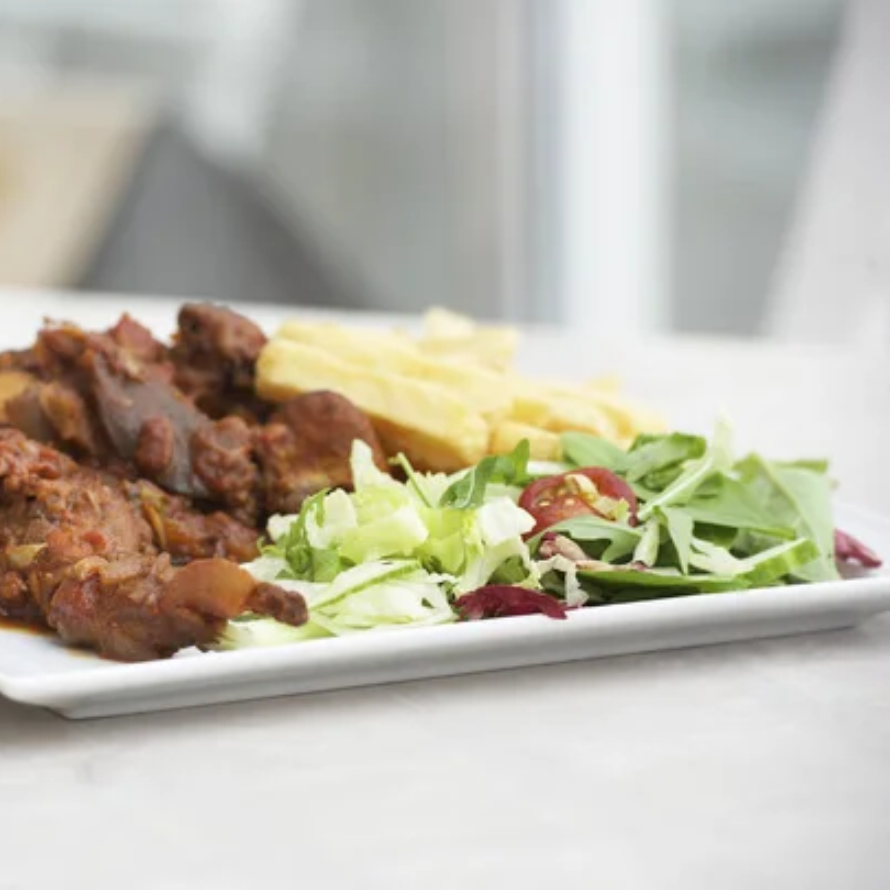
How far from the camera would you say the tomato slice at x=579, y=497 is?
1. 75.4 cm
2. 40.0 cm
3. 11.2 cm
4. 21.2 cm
1
